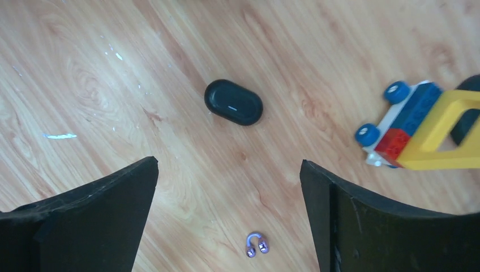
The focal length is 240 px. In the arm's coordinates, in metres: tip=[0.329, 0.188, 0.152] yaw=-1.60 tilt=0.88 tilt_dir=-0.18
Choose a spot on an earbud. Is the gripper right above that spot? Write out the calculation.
Earbud: at (264, 247)
Going straight down, the gripper lands at: (213, 149)
Error right in the image: about 0.057 m
Error up in the image: about -0.116 m
Image right, in the arm's axes = (cos(yaw), sin(yaw)) = (cos(-1.60), sin(-1.60)) = (-0.029, -1.000)
Image up, in the arm's axes = (-sin(yaw), cos(yaw)) = (1.000, -0.029)
Move = error right * image right + error up * image up = 0.057 * (-0.029, -1.000) + (-0.116) * (1.000, -0.029) = (-0.118, -0.054) m
New position = tip + move = (0.329, 0.188) + (-0.118, -0.054) = (0.211, 0.134) m
Length of the move = sqrt((-0.118)^2 + (-0.054)^2) = 0.130 m
Lined up (within 0.02 m)? 0.130 >= 0.02, so no
